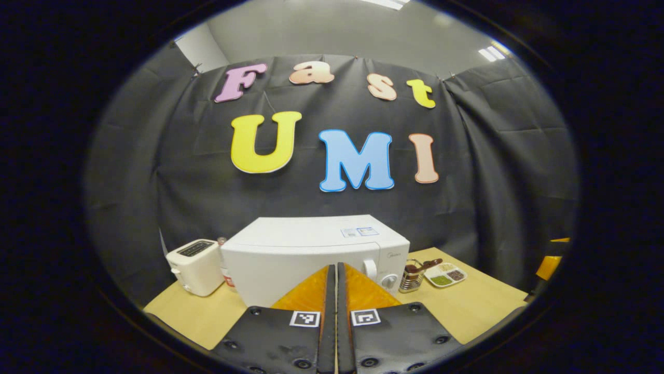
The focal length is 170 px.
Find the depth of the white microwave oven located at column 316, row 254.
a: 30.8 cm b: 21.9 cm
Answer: a
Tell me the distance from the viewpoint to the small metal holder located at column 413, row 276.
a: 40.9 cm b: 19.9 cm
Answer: a
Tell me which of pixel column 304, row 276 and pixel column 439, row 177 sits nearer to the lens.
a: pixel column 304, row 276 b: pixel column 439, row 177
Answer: a
